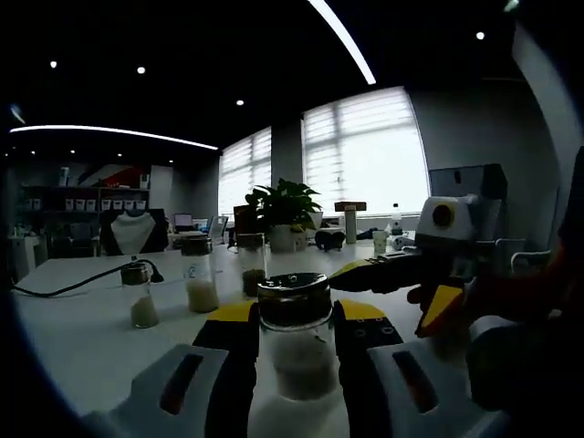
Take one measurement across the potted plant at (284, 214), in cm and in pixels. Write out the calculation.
Physical size ≈ 30.2 cm
Edge pixels: (259, 227), (312, 201)
Apparent size = √((312 − 259)² + (227 − 201)²) = 59 px
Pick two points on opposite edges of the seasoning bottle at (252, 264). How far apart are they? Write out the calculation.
Physical size ≈ 5.0 cm
Edge pixels: (240, 265), (266, 264)
Apparent size = √((266 − 240)² + (265 − 264)²) = 26 px
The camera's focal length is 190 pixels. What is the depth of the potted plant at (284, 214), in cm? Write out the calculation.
Distance from the camera = focal length × physical size ÷ apparent size = 190 × 30.2 ÷ 59 = 97.3 cm
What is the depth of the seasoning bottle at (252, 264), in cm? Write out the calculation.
Distance from the camera = focal length × physical size ÷ apparent size = 190 × 5.0 ÷ 26 = 36.5 cm
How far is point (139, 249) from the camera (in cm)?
78.0
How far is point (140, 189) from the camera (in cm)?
343.6
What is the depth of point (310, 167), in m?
2.746
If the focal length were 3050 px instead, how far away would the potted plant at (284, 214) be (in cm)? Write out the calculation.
Distance from the camera = focal length × physical size ÷ apparent size = 3050 × 30.2 ÷ 59 = 1561.2 cm
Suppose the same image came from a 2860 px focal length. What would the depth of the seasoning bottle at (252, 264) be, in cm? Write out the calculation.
Distance from the camera = focal length × physical size ÷ apparent size = 2860 × 5.0 ÷ 26 = 550.0 cm
